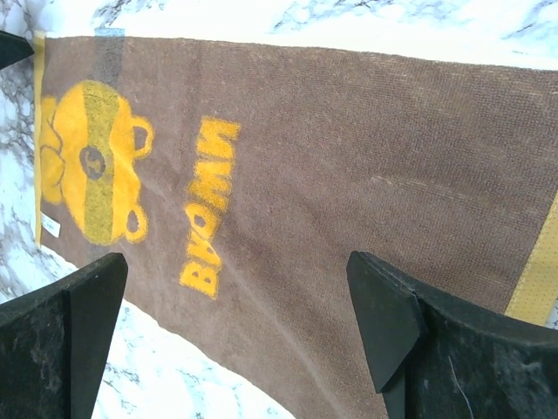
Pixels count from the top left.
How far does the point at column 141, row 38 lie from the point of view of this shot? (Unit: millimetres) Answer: 309 millimetres
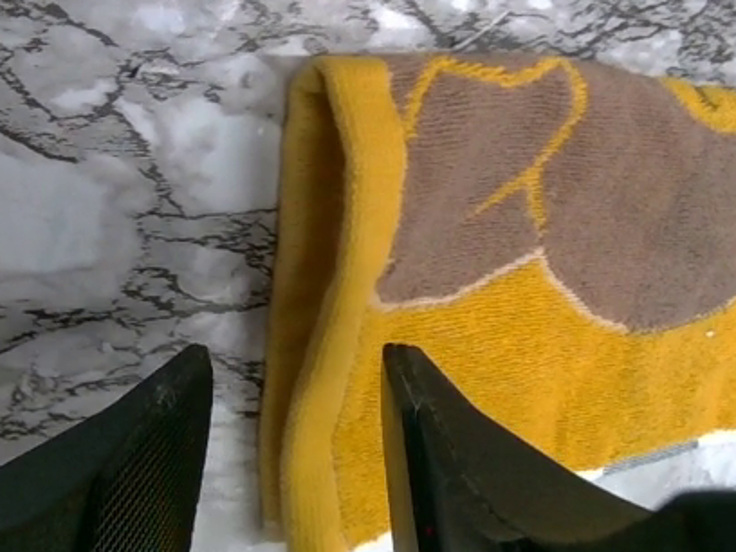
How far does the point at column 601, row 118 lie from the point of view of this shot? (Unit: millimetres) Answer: 204 millimetres
